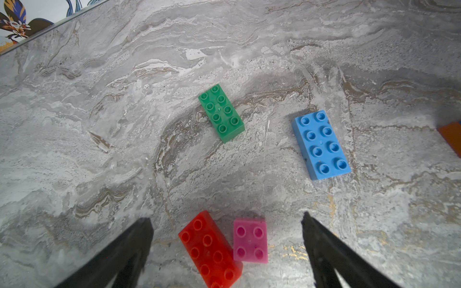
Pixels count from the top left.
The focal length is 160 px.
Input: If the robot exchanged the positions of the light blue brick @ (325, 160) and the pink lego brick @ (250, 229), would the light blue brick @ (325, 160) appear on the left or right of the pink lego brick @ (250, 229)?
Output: Left.
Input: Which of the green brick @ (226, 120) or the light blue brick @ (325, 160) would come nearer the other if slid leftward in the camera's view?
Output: The light blue brick.
